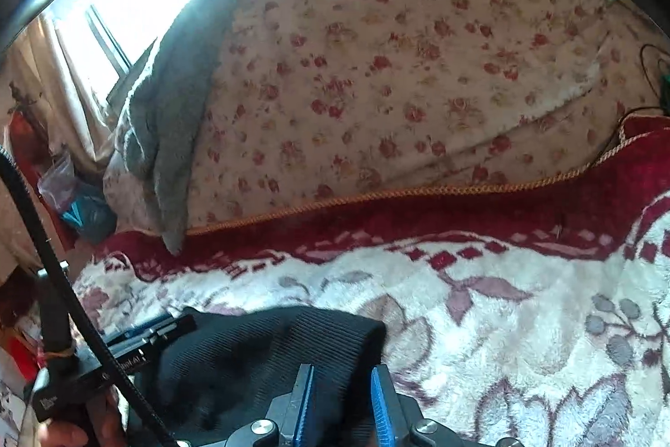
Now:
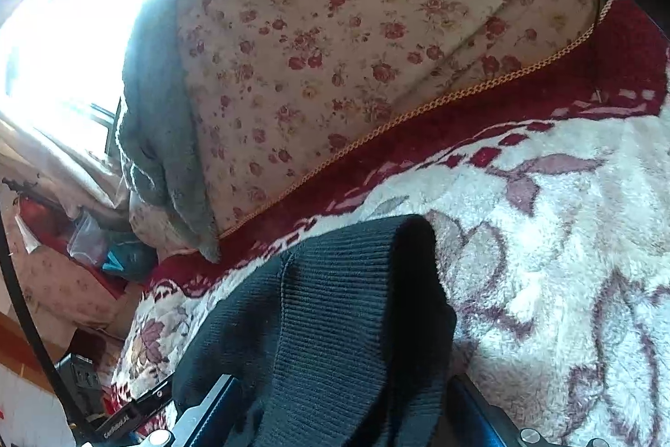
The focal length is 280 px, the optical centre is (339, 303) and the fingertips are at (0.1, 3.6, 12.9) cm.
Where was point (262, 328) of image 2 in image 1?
[246, 357]
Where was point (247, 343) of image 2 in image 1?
[229, 365]
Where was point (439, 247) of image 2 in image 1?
[385, 329]
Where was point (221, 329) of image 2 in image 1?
[214, 349]
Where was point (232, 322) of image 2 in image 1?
[226, 347]
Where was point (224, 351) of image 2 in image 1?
[211, 366]
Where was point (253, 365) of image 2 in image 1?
[229, 383]
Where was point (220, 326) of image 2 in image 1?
[212, 346]
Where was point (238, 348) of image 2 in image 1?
[221, 366]
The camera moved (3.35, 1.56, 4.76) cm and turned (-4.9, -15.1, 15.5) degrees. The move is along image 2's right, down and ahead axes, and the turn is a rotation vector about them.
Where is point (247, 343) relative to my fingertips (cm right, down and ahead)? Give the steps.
In image 1: (229, 365)
Lens distortion: small
Corrected for the turn = (229, 365) rotated by (4.9, 15.1, -15.5) degrees = (324, 353)
Parallax in x = 324 − 247 = 77 px
Pixels from centre = 324 − 339 = -15 px
Depth = (focal length × move right − pixels from centre × move ahead) / parallax = (280 × 3.35 − (-15) × 4.76) / 77 = (938 − (-71.4)) / 77 = 1009.4 / 77 = 13.1 cm
Right of the camera ≈ -4.5 cm
Down from the camera ≈ 2.0 cm
From the fingertips = (right, down, depth) − fingertips = (-4.5, 2.0, 13.1) − (0.1, 3.6, 12.9) = (-4.6, -1.6, 0.2) cm
Between the fingers? maybe
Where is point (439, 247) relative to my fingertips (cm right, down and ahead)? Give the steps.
In image 1: (385, 329)
Lens distortion: too large to triangulate
Depth ≈ 15.1 cm
Right of the camera ≈ 5.7 cm
Down from the camera ≈ -3.2 cm
From the fingertips = (right, down, depth) − fingertips = (5.7, -3.2, 15.1) − (0.1, 3.6, 12.9) = (5.6, -6.8, 2.2) cm
Between the fingers? no
